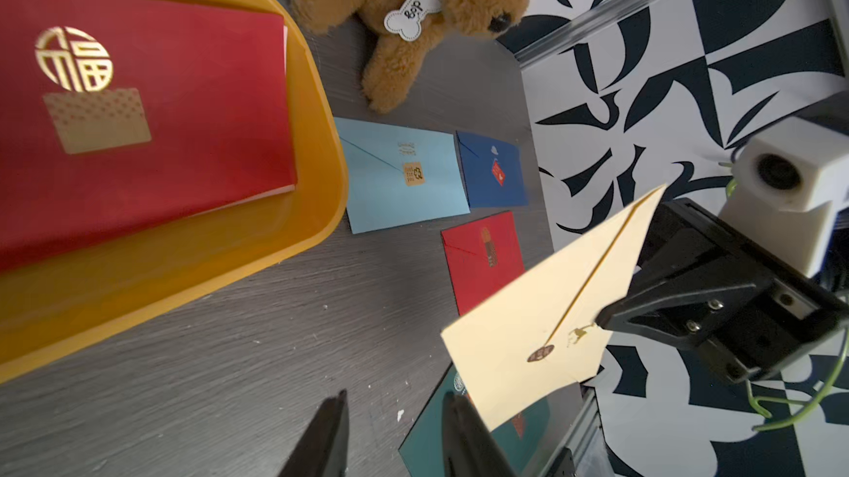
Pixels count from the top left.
Prompt: Gripper's trailing side when heading for the pale yellow envelope near (542, 312), camera view: right or left?
Response: Left

Prompt: Does the pale yellow envelope near (542, 312) fail to be farther from the lens than the red envelope near (480, 246)?
Response: Yes

Prompt: If they were exactly equal in size, which would fill less of the frame: the red envelope near (480, 246) or the pale yellow envelope near (542, 312)?
Response: The red envelope

